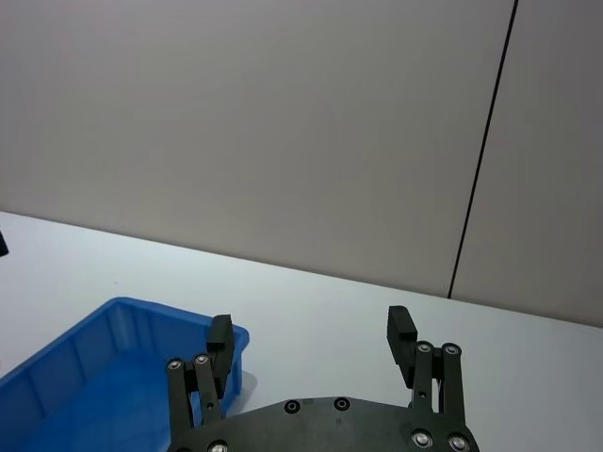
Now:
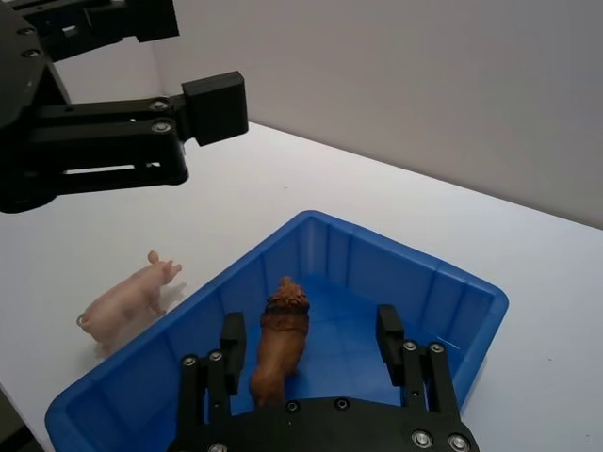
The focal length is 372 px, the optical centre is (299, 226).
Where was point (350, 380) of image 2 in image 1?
[151, 423]
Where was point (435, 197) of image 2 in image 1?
[239, 273]
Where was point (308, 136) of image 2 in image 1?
[140, 236]
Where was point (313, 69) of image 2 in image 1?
[135, 183]
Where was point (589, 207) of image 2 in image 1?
[341, 265]
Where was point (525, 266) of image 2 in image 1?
[296, 313]
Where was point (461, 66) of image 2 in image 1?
[239, 178]
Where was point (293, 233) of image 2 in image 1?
[102, 317]
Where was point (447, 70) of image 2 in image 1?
[231, 181]
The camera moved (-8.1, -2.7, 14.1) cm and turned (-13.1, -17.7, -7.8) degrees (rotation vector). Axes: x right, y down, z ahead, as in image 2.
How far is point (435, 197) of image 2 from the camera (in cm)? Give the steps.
In image 1: (239, 273)
Lens distortion: small
Without the rotation = (239, 273) rotated by (13.1, 17.7, 7.8) degrees = (355, 186)
Parallax in x = 355 - 435 = -80 px
Pixels from centre = 355 - 299 = 56 px
Depth = (focal length * move right - pixels from centre * move ahead) / parallax = (372 * (-8.1) - 56 * 14.1) / (-80) = (-3013.2 - 789.6) / (-80) = -3802.8 / (-80) = 47.5 cm
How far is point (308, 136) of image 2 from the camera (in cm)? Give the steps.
In image 1: (140, 236)
Lens distortion: small
Without the rotation = (140, 236) rotated by (13.1, 17.7, 7.8) degrees = (267, 139)
Parallax in x = 267 - 308 = -41 px
Pixels from centre = 267 - 299 = -32 px
Depth = (focal length * move right - pixels from centre * move ahead) / parallax = (372 * (-8.1) - (-32) * 14.1) / (-41) = (-3013.2 - (-451.2)) / (-41) = -2562 / (-41) = 62.5 cm
